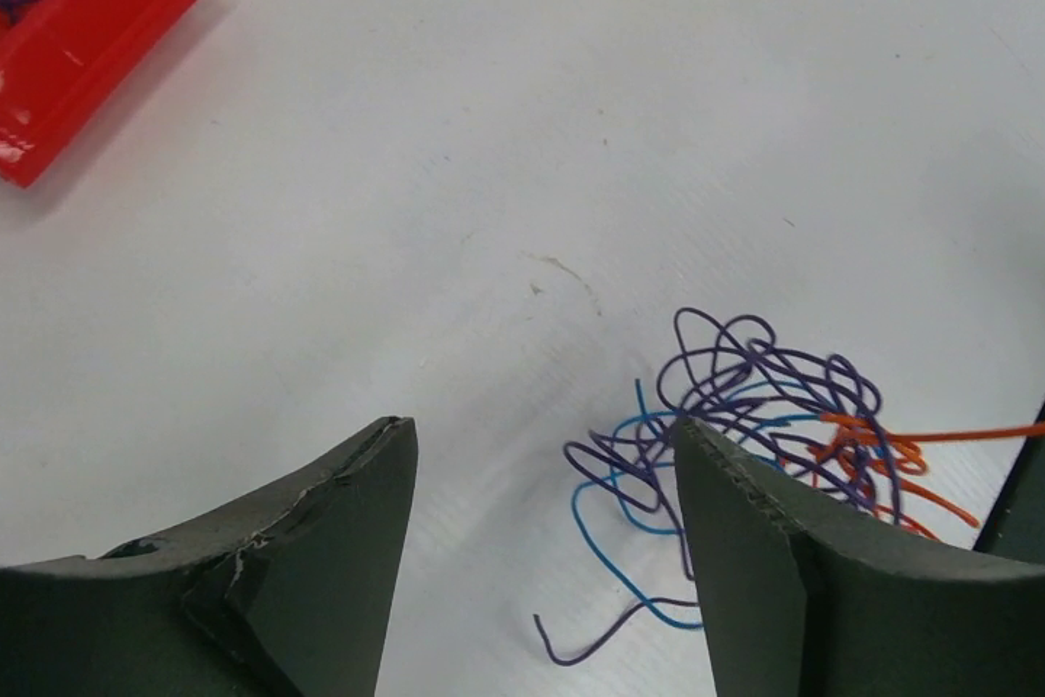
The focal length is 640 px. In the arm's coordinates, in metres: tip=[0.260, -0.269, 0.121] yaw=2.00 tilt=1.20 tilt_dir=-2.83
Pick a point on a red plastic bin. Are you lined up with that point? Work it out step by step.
Red plastic bin: at (22, 79)
Going straight down, the gripper lands at: (462, 483)
Offset right in the picture ≈ -0.153 m
Offset up in the picture ≈ 0.116 m
Picture right, in the arm's axes = (cos(yaw), sin(yaw)) = (cos(2.00), sin(2.00)) = (-0.416, 0.909)
Picture up, in the arm's axes = (-sin(yaw), cos(yaw)) = (-0.909, -0.416)
Move = offset right × picture right + offset up × picture up = -0.153 × (-0.416, 0.909) + 0.116 × (-0.909, -0.416) = (-0.042, -0.187) m
Goal = tip + move = (0.260, -0.269) + (-0.042, -0.187) = (0.218, -0.456) m
Length of the move = √((-0.042)² + (-0.187)²) = 0.192 m
Lined up (within 0.02 m)? 0.192 ≥ 0.02, so no
